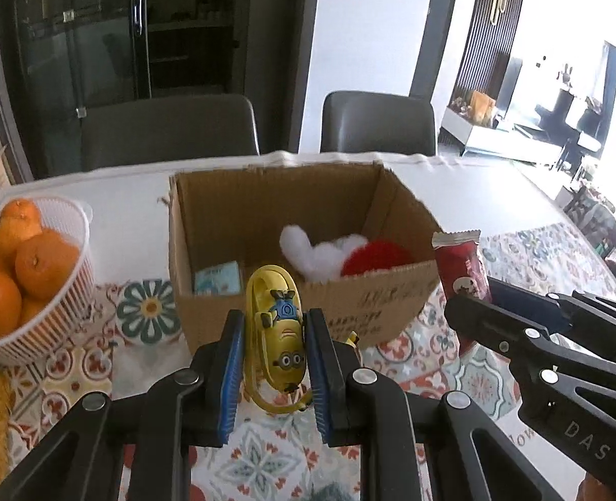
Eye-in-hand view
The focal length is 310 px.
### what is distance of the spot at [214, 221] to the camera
Roughly 32.3 centimetres.

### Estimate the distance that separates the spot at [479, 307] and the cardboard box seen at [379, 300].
Roughly 13.1 centimetres.

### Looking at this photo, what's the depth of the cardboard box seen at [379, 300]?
Roughly 25.3 centimetres.

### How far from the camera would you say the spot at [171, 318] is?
Roughly 33.1 centimetres.

